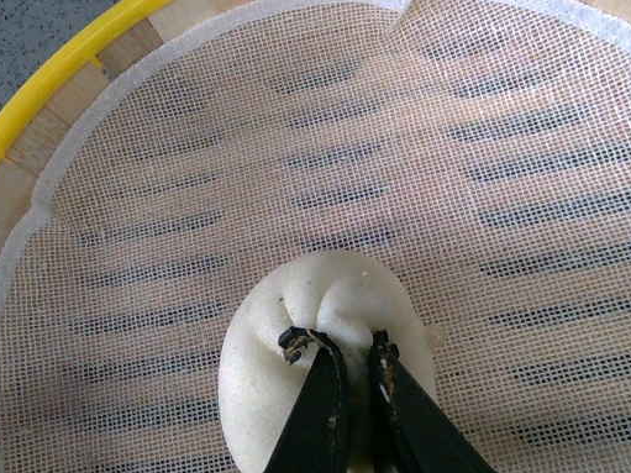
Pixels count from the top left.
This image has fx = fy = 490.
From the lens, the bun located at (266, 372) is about 93 mm away.
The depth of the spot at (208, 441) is 127 mm.
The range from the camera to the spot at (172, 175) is 154 mm.
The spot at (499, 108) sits 150 mm from the camera.
